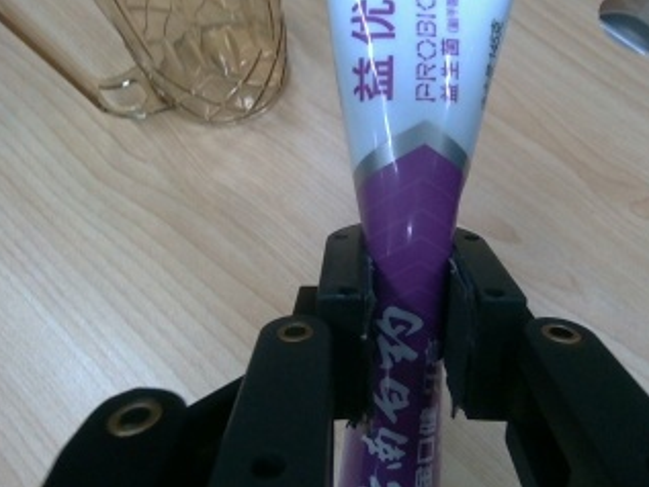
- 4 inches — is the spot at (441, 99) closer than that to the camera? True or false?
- true
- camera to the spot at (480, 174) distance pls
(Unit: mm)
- 217 millimeters
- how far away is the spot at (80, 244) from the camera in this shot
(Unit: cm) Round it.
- 21 centimeters
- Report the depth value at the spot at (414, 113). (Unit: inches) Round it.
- 3 inches
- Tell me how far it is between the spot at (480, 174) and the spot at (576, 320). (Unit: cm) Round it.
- 8 centimeters
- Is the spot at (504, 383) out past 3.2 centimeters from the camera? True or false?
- true
